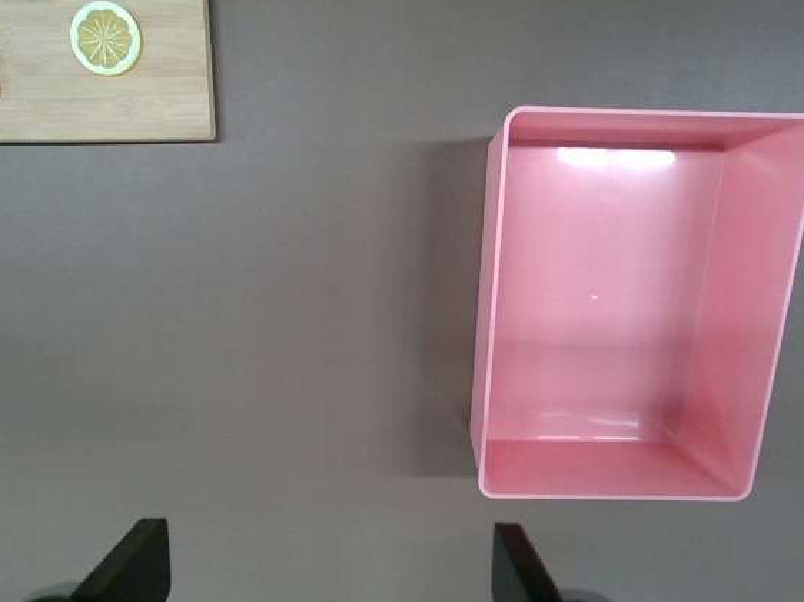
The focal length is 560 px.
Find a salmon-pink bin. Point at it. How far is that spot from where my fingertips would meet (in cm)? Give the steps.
Where the fingertips would meet: at (336, 534), depth ≈ 16.4 cm
Salmon-pink bin: at (644, 229), depth ≈ 52.6 cm
Forward = object depth - fingertip depth = 52.6 - 16.4 = 36.2 cm
Right of the fingertips ≈ 27.1 cm
Down from the fingertips ≈ -15.8 cm
Distance = √(forward² + right² + down²) = √(36.2² + 27.1² + (-15.8)²) = 47.9 cm
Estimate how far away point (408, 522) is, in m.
0.59
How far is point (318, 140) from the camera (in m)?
0.51
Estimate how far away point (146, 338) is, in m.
0.55
